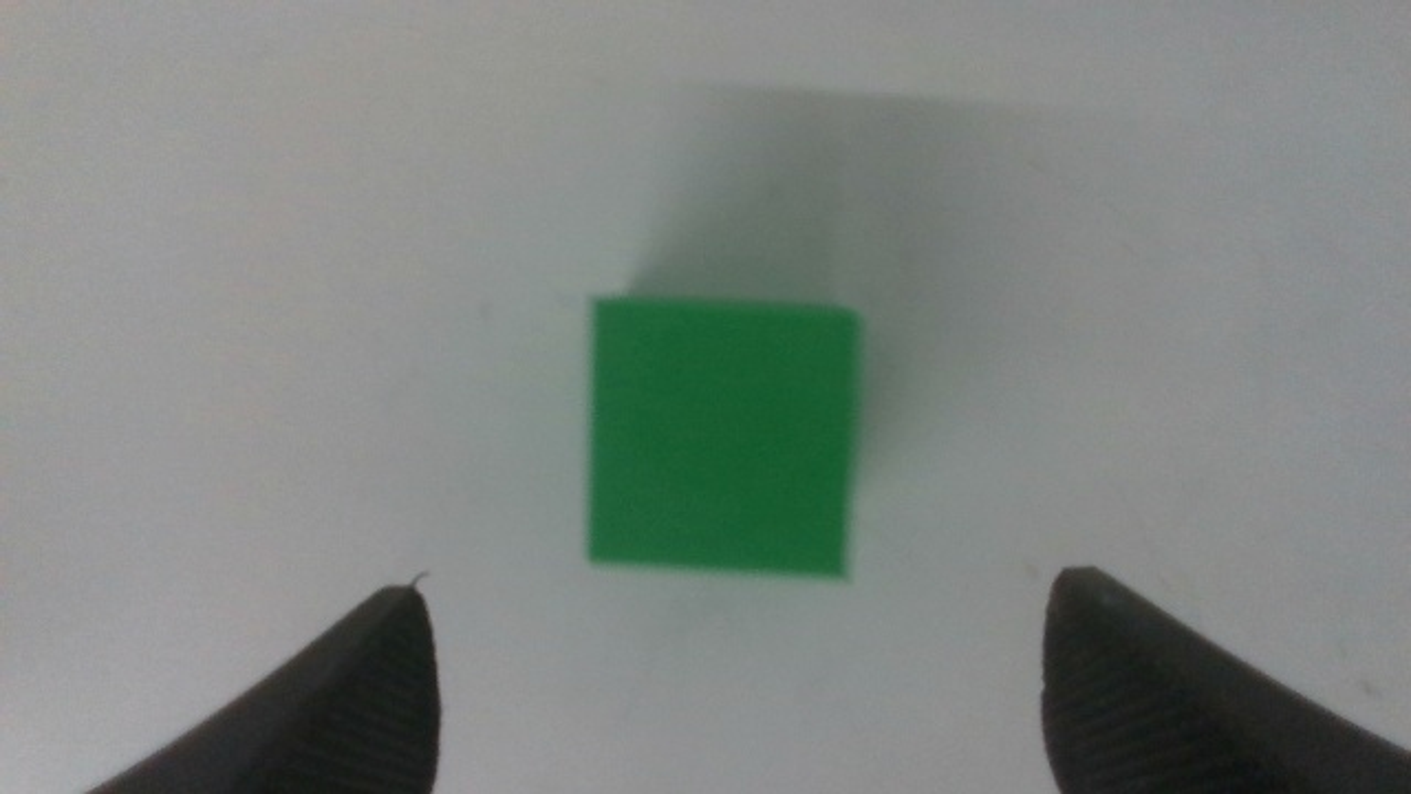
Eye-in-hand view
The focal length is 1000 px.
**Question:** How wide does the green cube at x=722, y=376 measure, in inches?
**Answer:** About 1.9 in, judging by the image.

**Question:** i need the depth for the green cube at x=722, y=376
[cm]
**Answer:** Roughly 18.2 cm.

